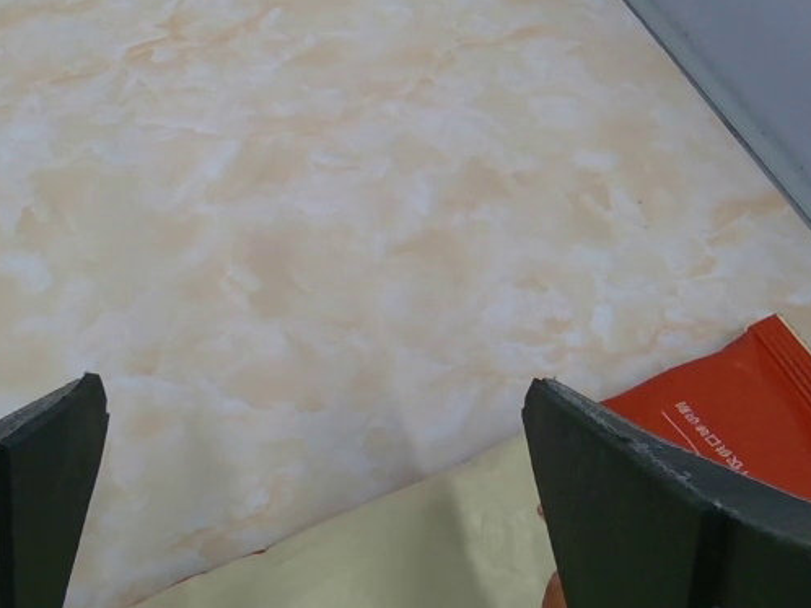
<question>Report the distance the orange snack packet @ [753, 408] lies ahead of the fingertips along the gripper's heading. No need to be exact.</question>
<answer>about 3 centimeters</answer>
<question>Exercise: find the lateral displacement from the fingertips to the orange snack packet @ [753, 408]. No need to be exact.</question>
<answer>13 centimeters right</answer>
